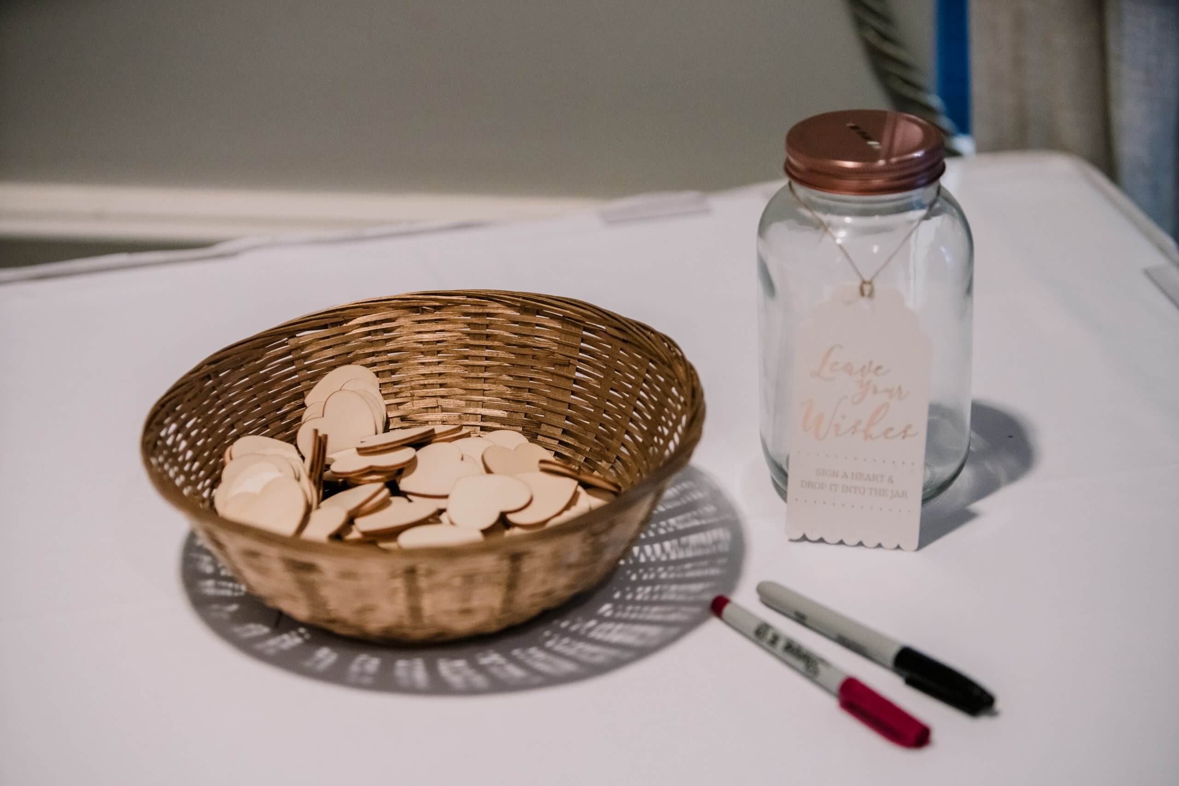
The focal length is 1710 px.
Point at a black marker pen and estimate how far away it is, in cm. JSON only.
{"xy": [880, 649], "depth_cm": 73.1}
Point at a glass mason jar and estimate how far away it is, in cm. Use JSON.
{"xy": [870, 226], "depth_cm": 78.4}
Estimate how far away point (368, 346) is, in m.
0.891
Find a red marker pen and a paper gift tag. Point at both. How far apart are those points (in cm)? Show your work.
Red marker pen: at (825, 678), depth: about 72.5 cm
Paper gift tag: at (860, 421), depth: about 76.3 cm
Difference in the image plane: about 11.0 cm
Depth difference = 76.3 - 72.5 = 3.8 cm
Straight-line distance = sqrt(difference in the image plane^2 + depth difference^2) = sqrt(11.0^2 + 3.8^2) = 11.6 cm
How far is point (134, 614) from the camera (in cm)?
79.3
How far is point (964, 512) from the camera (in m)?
0.826
